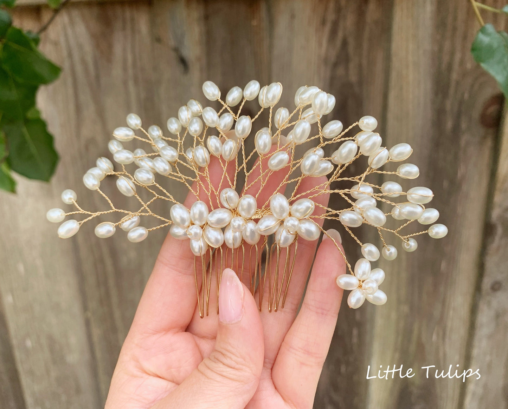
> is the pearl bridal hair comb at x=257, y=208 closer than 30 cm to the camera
yes
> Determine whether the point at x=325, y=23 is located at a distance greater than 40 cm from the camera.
no
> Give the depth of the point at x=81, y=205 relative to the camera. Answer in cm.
22.3 cm
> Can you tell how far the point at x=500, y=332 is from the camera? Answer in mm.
232 mm
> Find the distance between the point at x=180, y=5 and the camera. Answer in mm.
194 mm
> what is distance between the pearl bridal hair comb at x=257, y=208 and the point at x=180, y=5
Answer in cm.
9.5 cm
